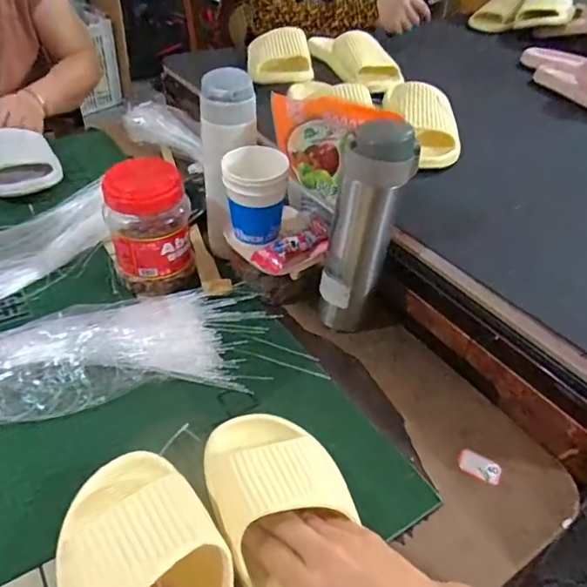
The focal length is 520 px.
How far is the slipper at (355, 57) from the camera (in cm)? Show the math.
Edge pixels: (315, 36), (384, 92)
True span across the line of sight: about 16.1 cm
Span in the image = sqrt((384 - 315)^2 + (92 - 36)^2) = 89 px
Depth = focal length * true span / span in the image = 520 * 16.1 / 89 = 94.1 cm
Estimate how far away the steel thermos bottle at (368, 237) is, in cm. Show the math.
Edge pixels: (386, 119), (351, 331)
True span across the line of sight: about 22.3 cm
Span in the image = sqrt((386 - 351)^2 + (331 - 119)^2) = 215 px
Depth = focal length * true span / span in the image = 520 * 22.3 / 215 = 53.9 cm
